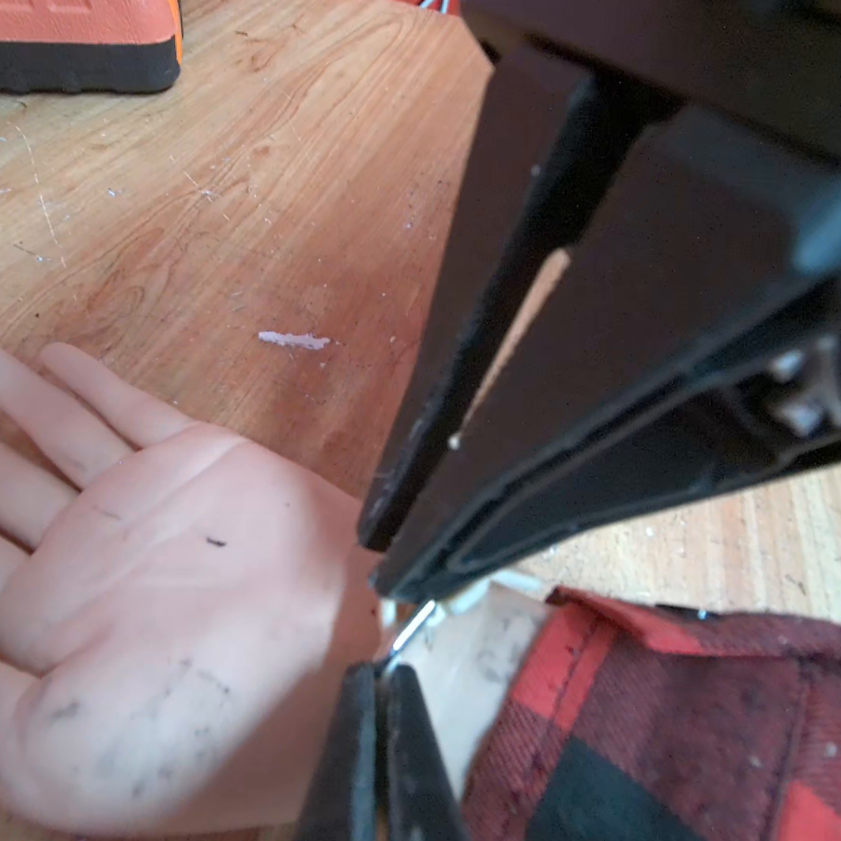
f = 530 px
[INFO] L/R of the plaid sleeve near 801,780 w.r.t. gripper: right
